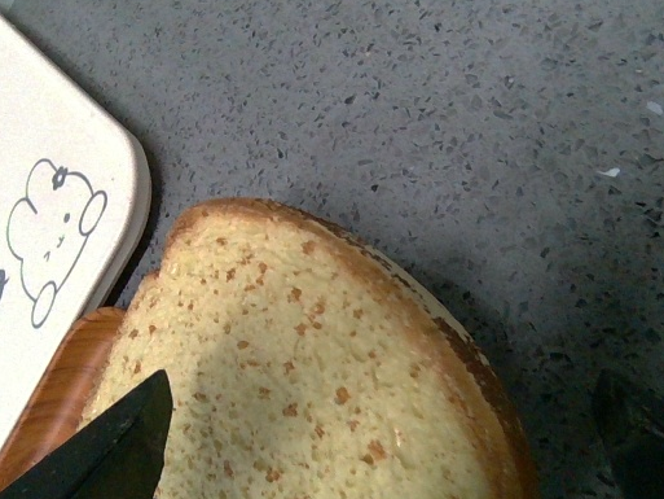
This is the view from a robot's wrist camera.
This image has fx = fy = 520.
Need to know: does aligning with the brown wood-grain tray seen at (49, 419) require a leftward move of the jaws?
Yes.
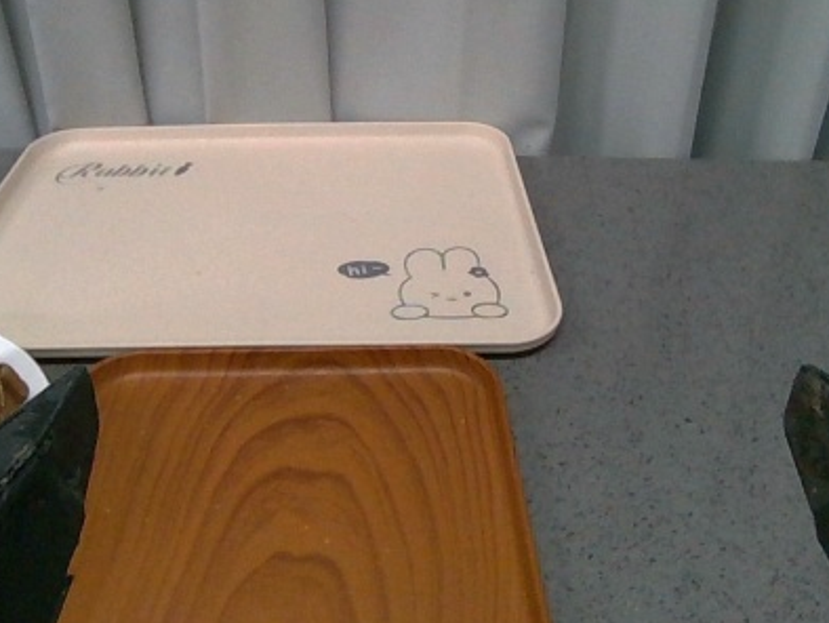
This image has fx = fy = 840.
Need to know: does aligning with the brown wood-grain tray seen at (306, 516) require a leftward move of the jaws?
Yes.
